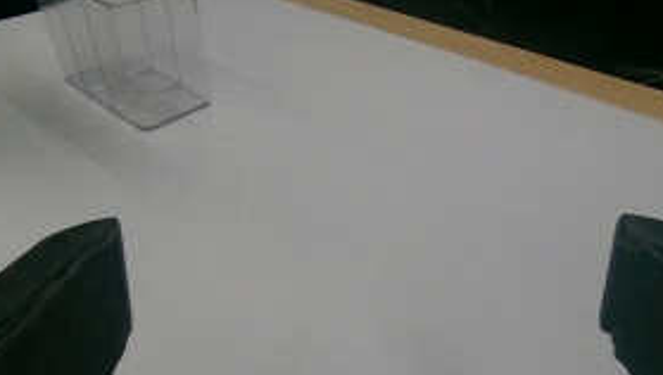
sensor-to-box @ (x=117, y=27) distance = 31.0 cm
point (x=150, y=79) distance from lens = 34.4 cm
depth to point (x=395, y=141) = 34.7 cm
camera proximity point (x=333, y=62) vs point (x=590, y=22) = point (x=333, y=62)
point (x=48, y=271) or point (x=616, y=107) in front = point (x=48, y=271)
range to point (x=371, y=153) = 33.6 cm
